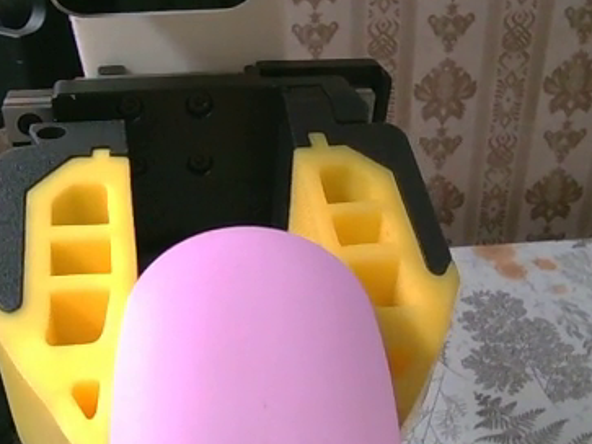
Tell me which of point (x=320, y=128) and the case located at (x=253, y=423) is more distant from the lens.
point (x=320, y=128)
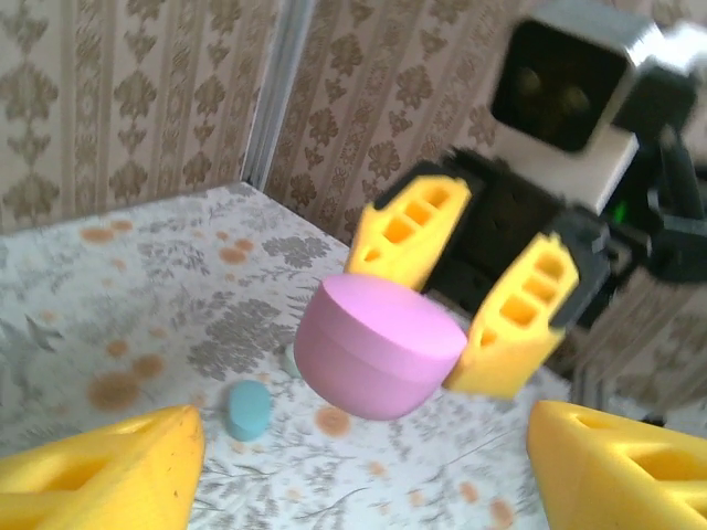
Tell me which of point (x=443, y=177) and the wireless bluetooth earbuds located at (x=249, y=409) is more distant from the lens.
the wireless bluetooth earbuds located at (x=249, y=409)
